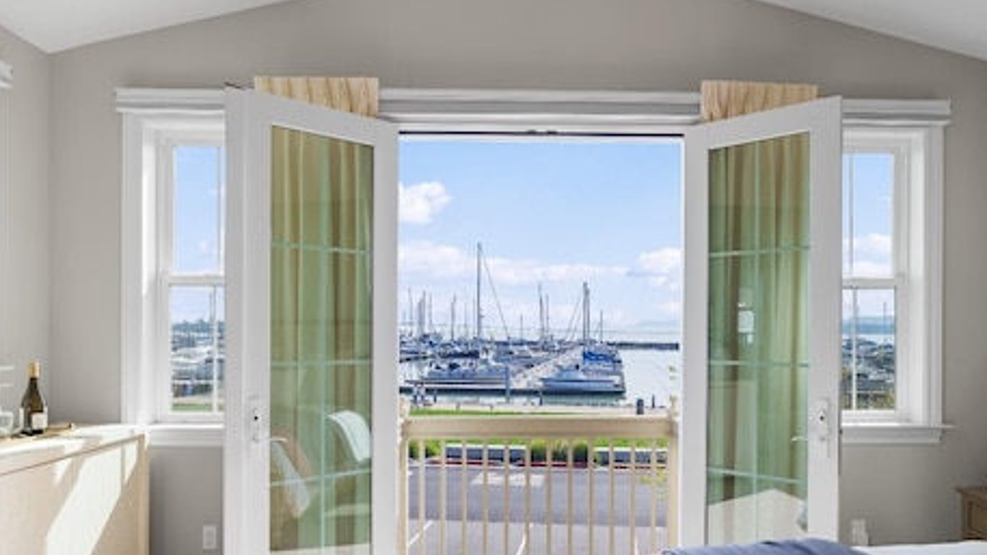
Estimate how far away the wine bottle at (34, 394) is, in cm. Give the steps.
Edges: (33, 361), (34, 435)
True size ~ 28.8 cm
Size in the image = sqrt((34 - 33)**2 + (435 - 361)**2) = 74 px
Focal length ~ 740 px
Distance = focal length * true size / size in the image = 740 * 28.8 / 74 = 288.0 cm
